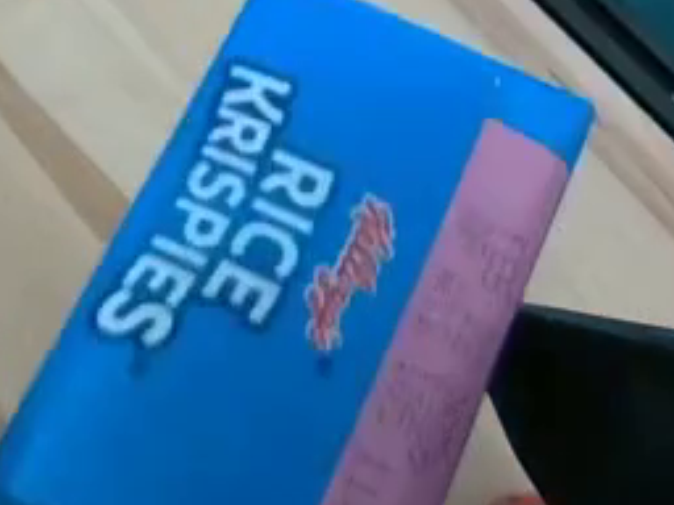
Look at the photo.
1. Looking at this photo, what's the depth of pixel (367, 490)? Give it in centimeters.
8.8cm
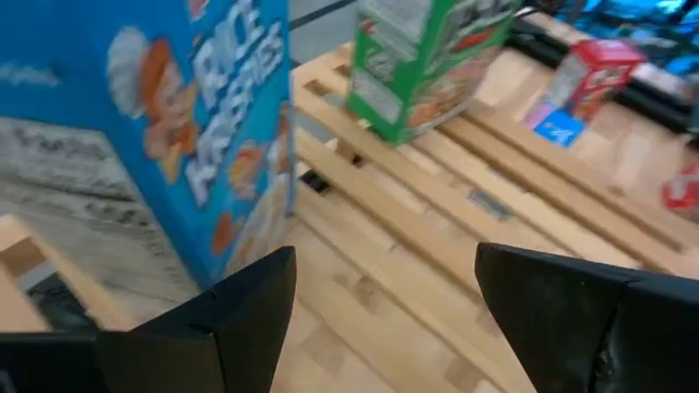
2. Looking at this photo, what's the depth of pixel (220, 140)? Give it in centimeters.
9.4cm
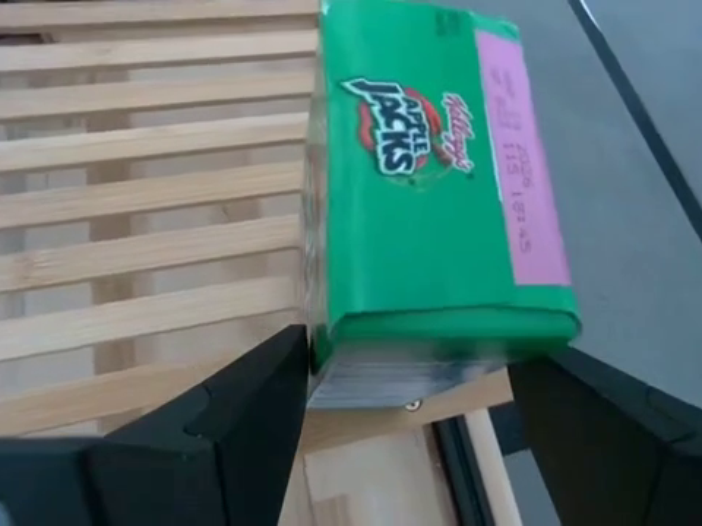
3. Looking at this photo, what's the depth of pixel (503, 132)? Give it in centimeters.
8.6cm
